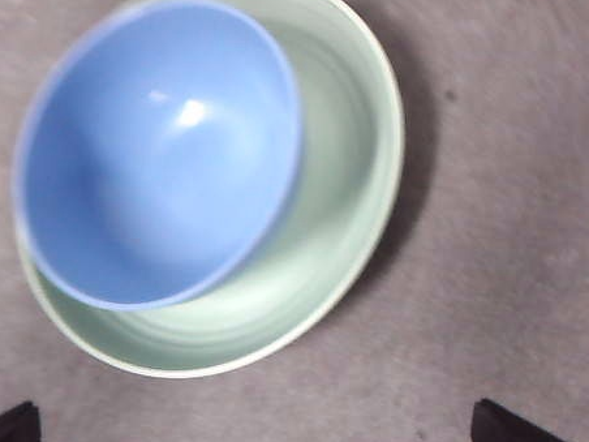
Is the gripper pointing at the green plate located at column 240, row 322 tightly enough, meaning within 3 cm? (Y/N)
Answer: N
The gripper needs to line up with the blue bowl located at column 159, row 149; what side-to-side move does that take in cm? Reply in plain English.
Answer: The off-center distance of the blue bowl from the gripper centerline is 5 cm left.
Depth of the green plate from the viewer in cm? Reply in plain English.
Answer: The depth of the green plate is 28 cm.
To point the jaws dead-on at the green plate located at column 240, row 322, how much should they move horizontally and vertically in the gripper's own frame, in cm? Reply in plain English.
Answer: To line the gripper up with the green plate located at column 240, row 322 in its own frame, it should move 1 cm left and 5 cm down.
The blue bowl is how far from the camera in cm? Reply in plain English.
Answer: In this image, the depth of the blue bowl is roughly 31 cm.
